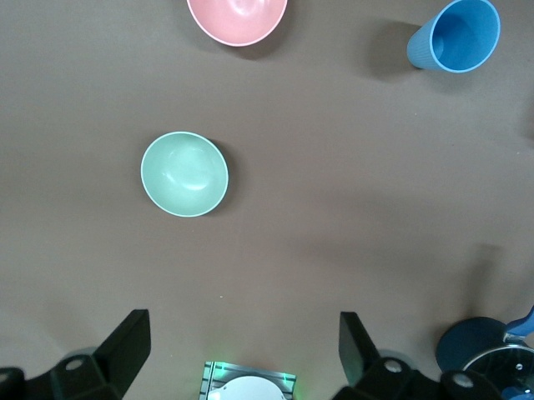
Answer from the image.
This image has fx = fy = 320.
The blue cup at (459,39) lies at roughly 44.6 centimeters from the camera.
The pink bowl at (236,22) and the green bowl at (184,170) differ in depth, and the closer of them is the pink bowl.
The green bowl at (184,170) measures 13.4 centimeters across.
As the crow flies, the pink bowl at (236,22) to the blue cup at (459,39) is 31.5 centimeters.
